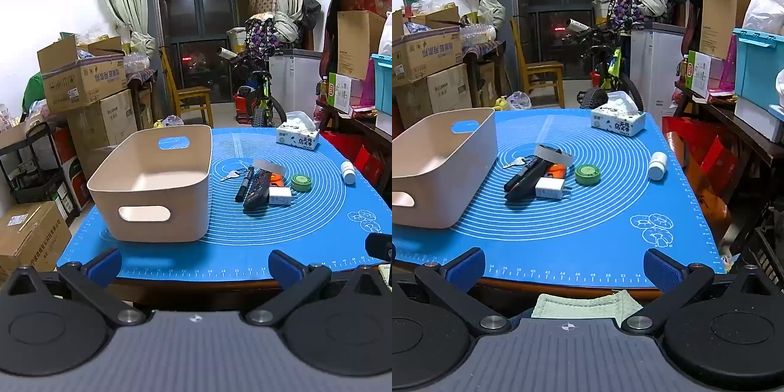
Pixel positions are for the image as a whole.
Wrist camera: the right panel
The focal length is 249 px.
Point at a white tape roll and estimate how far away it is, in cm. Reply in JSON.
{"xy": [554, 155], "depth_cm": 47.8}
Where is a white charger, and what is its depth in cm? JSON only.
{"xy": [551, 189], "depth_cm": 43.0}
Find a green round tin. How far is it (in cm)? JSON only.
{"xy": [588, 173], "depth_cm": 47.0}
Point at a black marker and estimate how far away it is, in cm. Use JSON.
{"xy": [512, 182], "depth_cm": 46.7}
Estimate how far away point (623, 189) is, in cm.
45.9
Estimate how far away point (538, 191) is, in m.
0.44
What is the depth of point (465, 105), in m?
1.33
